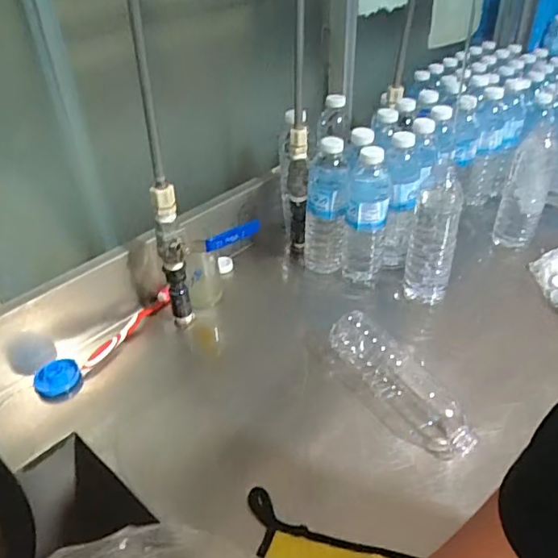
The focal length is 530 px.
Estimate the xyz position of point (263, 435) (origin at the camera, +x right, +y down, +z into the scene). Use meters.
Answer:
(-0.018, 0.175, 0.587)

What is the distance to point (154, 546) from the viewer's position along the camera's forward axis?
448 millimetres

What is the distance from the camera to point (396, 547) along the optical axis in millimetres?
478

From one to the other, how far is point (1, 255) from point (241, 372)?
33.8cm

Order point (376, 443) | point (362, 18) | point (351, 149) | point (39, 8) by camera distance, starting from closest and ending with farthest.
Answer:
point (376, 443) → point (39, 8) → point (351, 149) → point (362, 18)

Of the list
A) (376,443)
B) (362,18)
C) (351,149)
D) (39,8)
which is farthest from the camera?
(362,18)

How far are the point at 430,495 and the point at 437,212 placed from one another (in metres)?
0.339

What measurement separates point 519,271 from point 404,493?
47.1 centimetres

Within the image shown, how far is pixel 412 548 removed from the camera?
18.68 inches

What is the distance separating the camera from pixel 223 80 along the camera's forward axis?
3.332 ft

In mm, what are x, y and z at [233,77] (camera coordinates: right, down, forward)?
(-88, -389, 1018)

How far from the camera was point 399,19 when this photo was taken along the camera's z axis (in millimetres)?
1095

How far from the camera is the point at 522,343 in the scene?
69.9cm

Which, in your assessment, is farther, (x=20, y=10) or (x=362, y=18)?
(x=362, y=18)

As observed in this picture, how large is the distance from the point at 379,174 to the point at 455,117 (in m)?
0.186

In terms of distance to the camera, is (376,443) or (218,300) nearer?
(376,443)

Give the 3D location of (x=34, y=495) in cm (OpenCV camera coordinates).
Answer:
(-26.7, 23.6, 57.5)

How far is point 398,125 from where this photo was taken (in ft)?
2.647

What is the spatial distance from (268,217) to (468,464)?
19.83 inches

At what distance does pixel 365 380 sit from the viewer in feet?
2.084

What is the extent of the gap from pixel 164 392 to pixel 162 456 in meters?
0.092

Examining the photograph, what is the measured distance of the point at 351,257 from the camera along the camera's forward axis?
78.2 centimetres

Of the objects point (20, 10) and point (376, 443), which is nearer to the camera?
point (376, 443)
